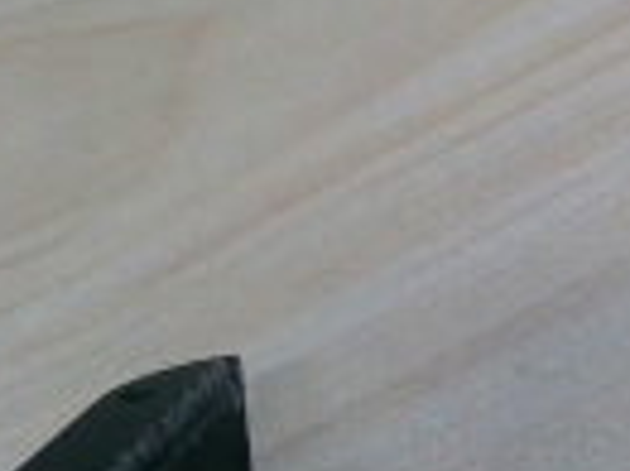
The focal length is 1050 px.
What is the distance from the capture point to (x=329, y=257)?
130 millimetres

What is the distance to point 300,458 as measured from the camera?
117 millimetres

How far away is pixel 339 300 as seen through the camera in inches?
4.98

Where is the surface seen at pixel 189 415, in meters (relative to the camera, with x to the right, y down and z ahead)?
(-0.009, 0.014, 0.085)

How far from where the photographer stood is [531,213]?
0.13m

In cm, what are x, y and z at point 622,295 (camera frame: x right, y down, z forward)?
(3.6, 0.7, 11.9)

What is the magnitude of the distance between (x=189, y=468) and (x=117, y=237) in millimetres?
60

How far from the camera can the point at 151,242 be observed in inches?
5.38

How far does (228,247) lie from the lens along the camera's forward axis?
0.13 meters

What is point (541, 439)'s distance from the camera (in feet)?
0.36

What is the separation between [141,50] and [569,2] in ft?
0.19

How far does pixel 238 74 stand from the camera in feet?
0.49

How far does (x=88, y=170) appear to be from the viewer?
0.14 m

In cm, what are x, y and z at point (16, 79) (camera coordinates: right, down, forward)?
(-3.8, -2.0, 15.6)

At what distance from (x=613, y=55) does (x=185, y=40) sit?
5.8cm
